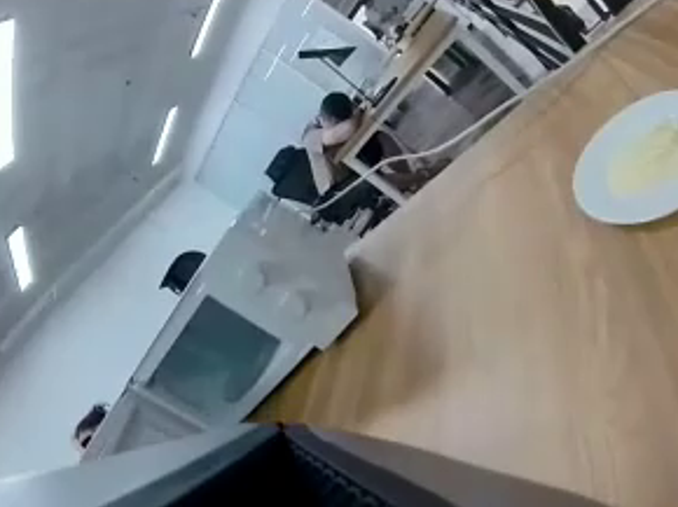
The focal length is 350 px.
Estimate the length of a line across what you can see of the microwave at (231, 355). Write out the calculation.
Physical span ≈ 23.0 cm
Edges: (174, 314), (274, 387)
Span in the image = √((274 − 174)² + (387 − 314)²) = 124 px
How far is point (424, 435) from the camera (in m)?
0.301
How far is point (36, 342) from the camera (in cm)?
435.5
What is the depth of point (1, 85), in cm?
175.3
